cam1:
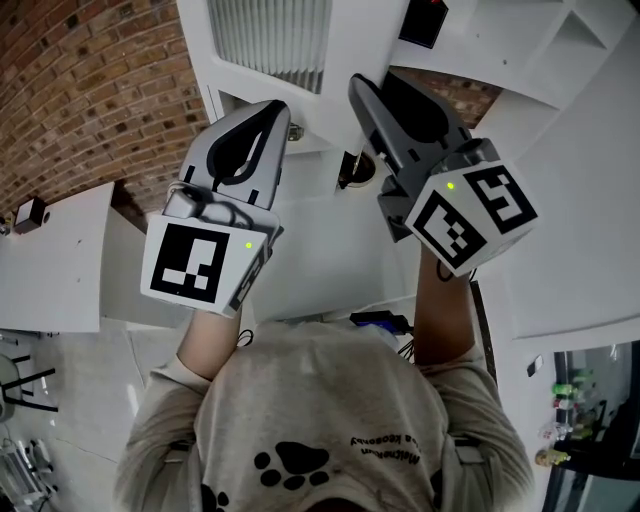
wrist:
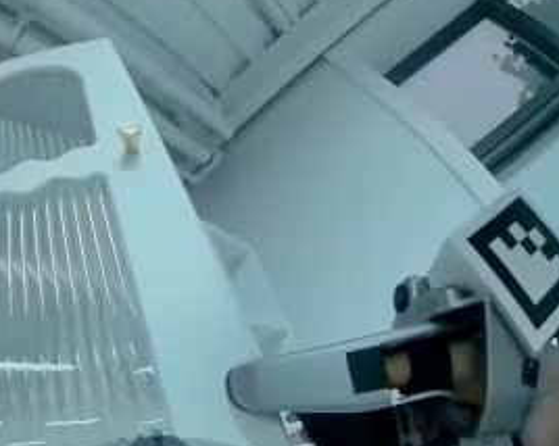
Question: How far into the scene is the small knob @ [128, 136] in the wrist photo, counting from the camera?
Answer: Measured from the camera, the small knob @ [128, 136] in the wrist photo is 23.7 cm away.

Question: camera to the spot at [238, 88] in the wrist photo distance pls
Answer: The spot at [238, 88] in the wrist photo lies at roughly 168.7 cm from the camera.

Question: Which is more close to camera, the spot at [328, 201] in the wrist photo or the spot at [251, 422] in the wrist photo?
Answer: Between the spot at [328, 201] in the wrist photo and the spot at [251, 422] in the wrist photo, the one more in the foreground is the spot at [251, 422] in the wrist photo.

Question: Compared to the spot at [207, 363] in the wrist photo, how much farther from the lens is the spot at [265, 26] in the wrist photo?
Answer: From the camera, the spot at [265, 26] in the wrist photo is more distant than the spot at [207, 363] in the wrist photo by 147.1 cm.

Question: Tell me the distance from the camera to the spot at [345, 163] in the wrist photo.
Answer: Along the camera's viewing axis, the spot at [345, 163] in the wrist photo is 143.9 cm out.

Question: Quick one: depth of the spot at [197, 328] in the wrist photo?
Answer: The distance between the lens and the spot at [197, 328] in the wrist photo is 16.0 cm.

